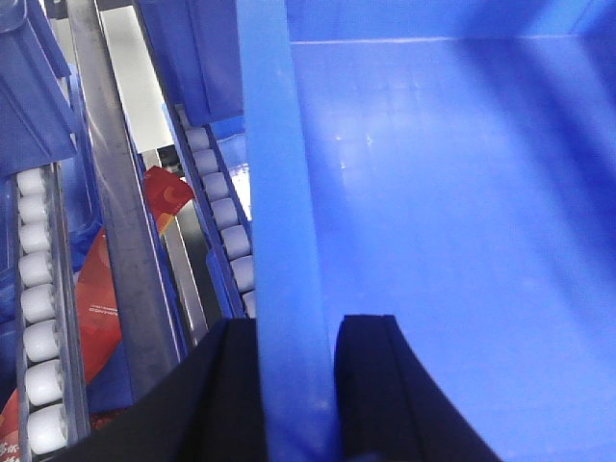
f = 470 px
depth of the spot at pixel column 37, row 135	18.8 in
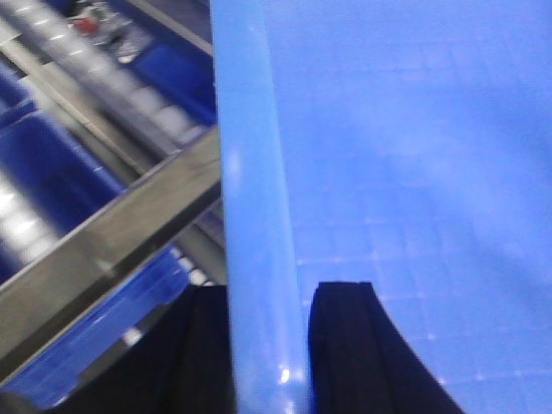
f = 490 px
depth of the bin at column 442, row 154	11.5 in
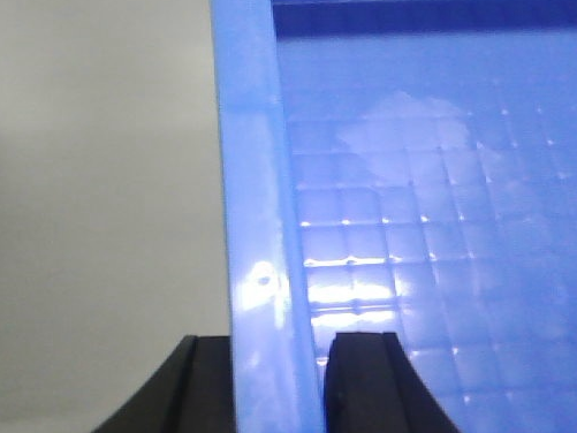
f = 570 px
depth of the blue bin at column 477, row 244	10.4 in
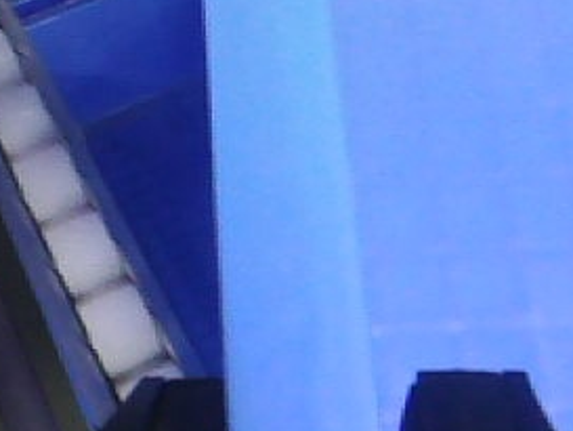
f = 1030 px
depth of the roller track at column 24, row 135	17.5 in
